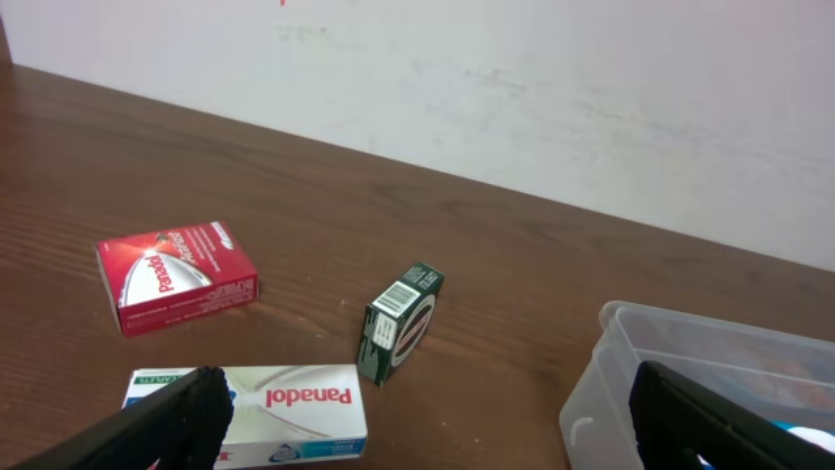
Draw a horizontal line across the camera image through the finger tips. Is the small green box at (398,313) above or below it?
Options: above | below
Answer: above
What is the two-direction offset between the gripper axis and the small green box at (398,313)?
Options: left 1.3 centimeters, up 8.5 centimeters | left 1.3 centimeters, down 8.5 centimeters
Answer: left 1.3 centimeters, down 8.5 centimeters
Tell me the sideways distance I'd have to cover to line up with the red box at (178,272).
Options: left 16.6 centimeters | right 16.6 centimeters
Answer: left 16.6 centimeters
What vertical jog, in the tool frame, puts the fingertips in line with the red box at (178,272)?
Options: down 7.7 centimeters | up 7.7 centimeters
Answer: down 7.7 centimeters
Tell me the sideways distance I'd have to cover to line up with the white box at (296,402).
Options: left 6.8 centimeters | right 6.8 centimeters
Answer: left 6.8 centimeters
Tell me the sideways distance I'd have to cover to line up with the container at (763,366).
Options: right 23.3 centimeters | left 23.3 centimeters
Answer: right 23.3 centimeters
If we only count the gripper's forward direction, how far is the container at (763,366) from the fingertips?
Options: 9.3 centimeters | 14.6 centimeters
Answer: 14.6 centimeters
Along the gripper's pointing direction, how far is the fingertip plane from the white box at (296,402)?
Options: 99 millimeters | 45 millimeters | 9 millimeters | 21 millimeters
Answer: 99 millimeters
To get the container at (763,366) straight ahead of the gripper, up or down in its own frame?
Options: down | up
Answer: down
